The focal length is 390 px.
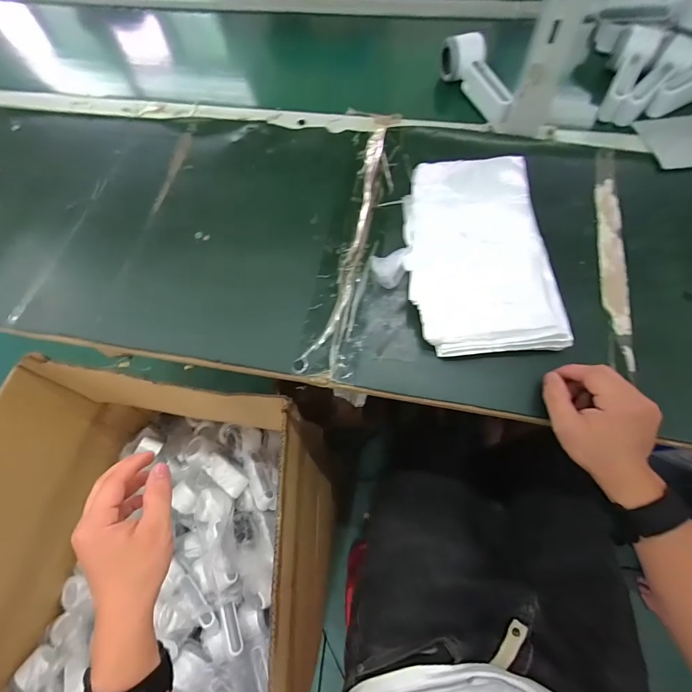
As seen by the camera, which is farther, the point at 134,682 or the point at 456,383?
the point at 456,383

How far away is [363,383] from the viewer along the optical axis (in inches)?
17.31

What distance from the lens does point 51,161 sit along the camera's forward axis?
2.035 feet

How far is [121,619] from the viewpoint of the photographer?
11.80 inches

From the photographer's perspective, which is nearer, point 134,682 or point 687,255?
point 134,682

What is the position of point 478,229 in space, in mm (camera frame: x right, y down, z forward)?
(154, -136, 458)

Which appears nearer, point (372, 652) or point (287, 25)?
point (372, 652)

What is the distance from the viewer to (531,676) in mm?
421

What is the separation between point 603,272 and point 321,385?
36.8 cm

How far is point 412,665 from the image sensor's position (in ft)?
1.465

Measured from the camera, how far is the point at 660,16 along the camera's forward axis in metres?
0.575

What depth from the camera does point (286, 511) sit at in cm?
50.0

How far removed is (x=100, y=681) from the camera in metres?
0.289

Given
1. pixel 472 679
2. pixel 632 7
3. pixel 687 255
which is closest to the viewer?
pixel 472 679

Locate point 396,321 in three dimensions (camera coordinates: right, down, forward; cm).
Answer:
(6.0, -2.9, 46.4)

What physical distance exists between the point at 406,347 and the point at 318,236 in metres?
0.208

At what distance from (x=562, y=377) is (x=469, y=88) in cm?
48.0

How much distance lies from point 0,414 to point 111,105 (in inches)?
20.94

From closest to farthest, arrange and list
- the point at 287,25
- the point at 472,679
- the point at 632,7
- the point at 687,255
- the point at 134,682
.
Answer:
the point at 134,682
the point at 472,679
the point at 687,255
the point at 632,7
the point at 287,25

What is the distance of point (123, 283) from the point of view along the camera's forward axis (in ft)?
1.707

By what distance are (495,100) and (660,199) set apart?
260mm

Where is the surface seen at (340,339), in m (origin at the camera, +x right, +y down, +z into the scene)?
(-0.006, -0.008, 0.458)

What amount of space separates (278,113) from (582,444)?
63.6cm
